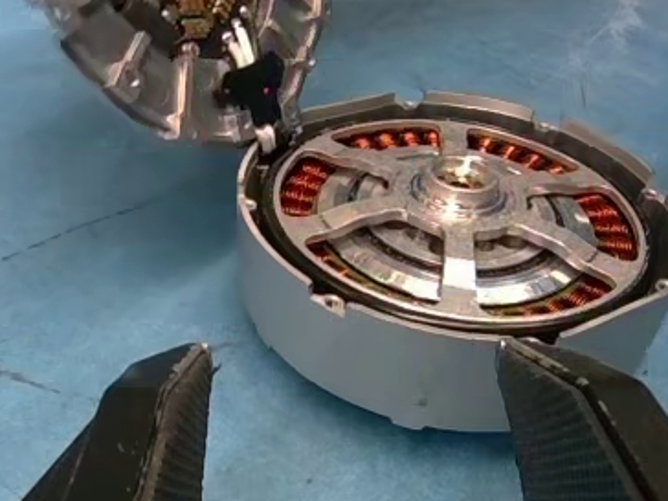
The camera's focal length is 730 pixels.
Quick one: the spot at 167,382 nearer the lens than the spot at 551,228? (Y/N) Y
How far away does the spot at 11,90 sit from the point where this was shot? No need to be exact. 236 mm
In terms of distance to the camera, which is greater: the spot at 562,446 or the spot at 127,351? The spot at 127,351
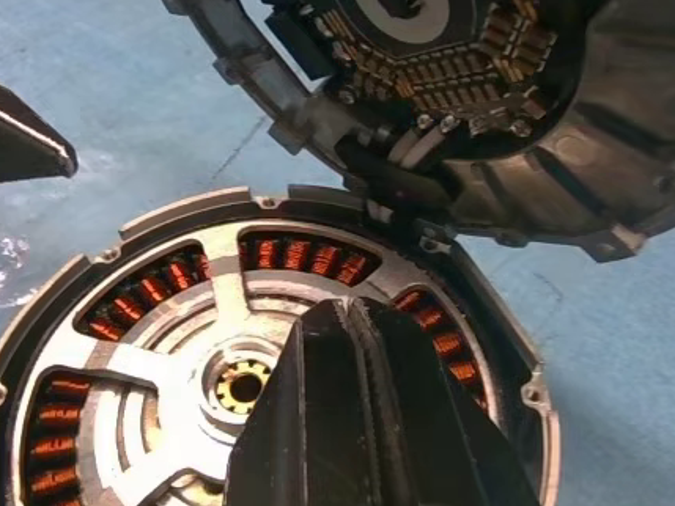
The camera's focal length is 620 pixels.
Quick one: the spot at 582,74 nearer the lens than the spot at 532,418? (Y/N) Y
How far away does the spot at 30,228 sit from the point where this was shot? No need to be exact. 166 mm
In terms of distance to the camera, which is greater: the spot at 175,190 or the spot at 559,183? The spot at 175,190
